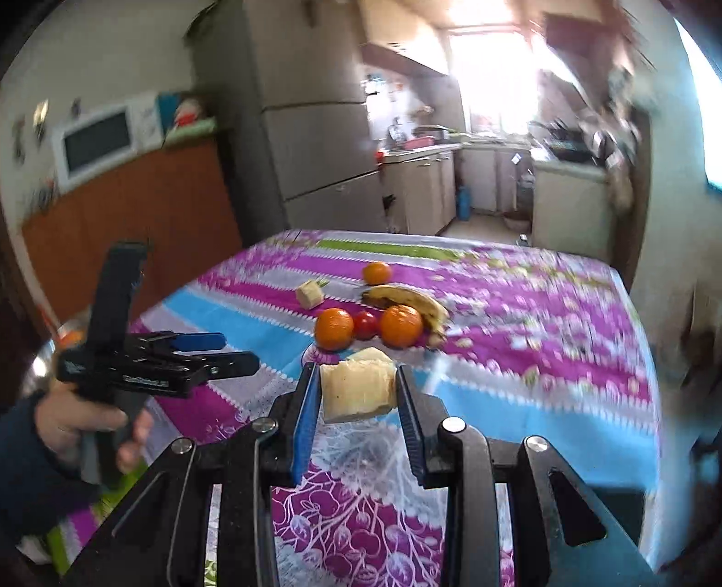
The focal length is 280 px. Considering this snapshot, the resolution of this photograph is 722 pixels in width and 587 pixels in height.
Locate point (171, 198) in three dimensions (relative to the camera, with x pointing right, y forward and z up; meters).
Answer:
(-0.672, 0.789, 0.342)

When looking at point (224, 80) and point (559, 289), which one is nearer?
point (559, 289)

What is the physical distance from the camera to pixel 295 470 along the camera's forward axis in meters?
0.061

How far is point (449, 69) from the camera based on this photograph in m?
2.355

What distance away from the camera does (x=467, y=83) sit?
2392 mm

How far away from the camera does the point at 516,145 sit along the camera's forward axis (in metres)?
2.233

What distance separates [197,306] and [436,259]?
0.416m

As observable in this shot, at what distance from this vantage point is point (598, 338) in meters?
0.221

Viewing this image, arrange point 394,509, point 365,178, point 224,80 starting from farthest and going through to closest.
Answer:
point 365,178, point 224,80, point 394,509

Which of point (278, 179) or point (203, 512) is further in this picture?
point (278, 179)

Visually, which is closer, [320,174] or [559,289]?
[559,289]

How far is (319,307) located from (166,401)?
0.751 ft

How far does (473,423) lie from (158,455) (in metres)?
0.284

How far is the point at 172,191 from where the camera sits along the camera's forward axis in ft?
2.583

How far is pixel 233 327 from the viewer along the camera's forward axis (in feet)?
1.174

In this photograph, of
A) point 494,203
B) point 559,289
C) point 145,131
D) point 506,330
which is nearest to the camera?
point 506,330

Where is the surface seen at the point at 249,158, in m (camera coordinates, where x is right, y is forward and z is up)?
(-0.418, 0.911, 0.510)

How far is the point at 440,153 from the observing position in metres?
2.089

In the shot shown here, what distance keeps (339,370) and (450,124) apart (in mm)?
3454

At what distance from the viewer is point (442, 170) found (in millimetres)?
2134

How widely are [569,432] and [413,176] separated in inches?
71.95

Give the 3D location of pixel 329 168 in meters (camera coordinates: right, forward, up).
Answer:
(-0.124, 1.035, 0.496)

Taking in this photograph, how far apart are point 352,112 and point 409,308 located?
1122 mm
